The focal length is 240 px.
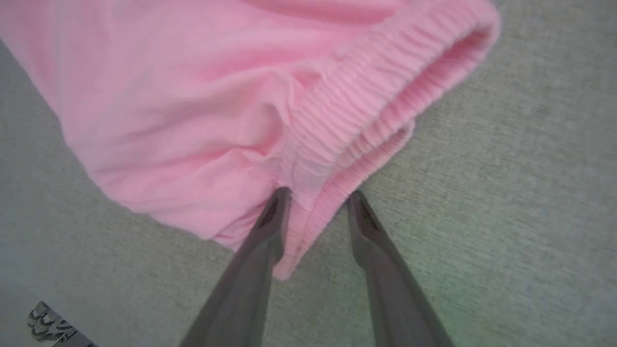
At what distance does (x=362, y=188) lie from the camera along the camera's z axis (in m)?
0.106

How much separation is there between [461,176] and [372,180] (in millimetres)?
33

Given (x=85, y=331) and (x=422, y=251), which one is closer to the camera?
(x=422, y=251)

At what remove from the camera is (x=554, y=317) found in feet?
0.265

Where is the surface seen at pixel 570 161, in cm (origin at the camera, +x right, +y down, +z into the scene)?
(9.3, -0.4, 8.1)

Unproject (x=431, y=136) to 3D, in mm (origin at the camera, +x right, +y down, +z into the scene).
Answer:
(47, -14, 91)

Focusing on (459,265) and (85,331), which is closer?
(459,265)

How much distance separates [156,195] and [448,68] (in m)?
0.148

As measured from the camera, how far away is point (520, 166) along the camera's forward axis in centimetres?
8.4

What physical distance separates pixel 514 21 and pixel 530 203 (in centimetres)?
7.0

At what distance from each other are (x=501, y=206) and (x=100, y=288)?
0.207 metres

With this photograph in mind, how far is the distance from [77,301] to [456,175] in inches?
8.59

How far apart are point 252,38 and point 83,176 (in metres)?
0.131

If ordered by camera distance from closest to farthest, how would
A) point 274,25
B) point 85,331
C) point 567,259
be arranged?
point 567,259, point 274,25, point 85,331

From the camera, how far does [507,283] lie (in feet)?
0.278

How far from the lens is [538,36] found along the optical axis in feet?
0.283

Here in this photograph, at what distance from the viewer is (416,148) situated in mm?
93

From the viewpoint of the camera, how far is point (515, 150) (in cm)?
8.4

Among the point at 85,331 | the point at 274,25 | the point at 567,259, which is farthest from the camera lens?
the point at 85,331

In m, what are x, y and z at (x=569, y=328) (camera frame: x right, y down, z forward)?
(0.094, 0.056, 0.080)

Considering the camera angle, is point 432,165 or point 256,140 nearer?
point 432,165

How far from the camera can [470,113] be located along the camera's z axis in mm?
89

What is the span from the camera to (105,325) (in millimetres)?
134
